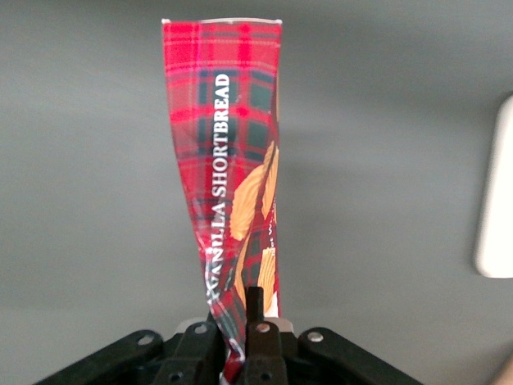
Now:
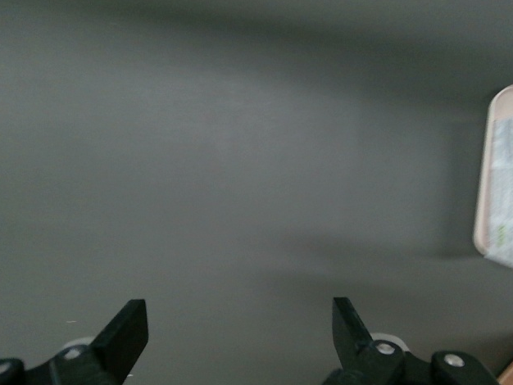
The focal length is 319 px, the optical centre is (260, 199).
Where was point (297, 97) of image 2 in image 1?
[278, 111]
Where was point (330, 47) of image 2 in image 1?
[320, 40]
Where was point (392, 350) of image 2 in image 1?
on the gripper
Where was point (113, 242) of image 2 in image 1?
[34, 325]
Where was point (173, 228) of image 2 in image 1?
[122, 295]
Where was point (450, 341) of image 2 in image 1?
[449, 365]
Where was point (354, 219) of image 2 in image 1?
[353, 258]
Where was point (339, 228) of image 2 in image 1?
[336, 270]
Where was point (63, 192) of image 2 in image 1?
out of view
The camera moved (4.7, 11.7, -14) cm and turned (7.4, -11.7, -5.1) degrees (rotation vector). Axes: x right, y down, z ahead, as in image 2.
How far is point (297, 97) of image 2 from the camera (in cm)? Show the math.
In image 1: (278, 111)
Lens distortion: small
Without the rotation = (278, 111) rotated by (-7.4, 11.7, 5.1) degrees = (350, 157)
Parallax in y = 157 - 97 = 60 px
Pixels from centre = 157 - 199 = -42 px
Depth = (focal length · move down - pixels from centre · move ahead) / parallax = (319 · 11.7 - (-42) · (-14)) / 60 = (3732.3 - 588) / 60 = 3144.3 / 60 = 52.4 cm
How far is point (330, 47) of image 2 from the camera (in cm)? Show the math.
In image 1: (320, 40)
Lens distortion: small
Without the rotation = (320, 40) rotated by (-7.4, 11.7, 5.1) degrees = (398, 89)
Parallax in x = 398 - 330 = 68 px
Pixels from centre = 398 - 260 = 138 px
Depth = (focal length · move right - pixels from centre · move ahead) / parallax = (319 · 4.7 - 138 · (-14)) / 68 = (1499.3 - (-1932)) / 68 = 3431.3 / 68 = 50.5 cm
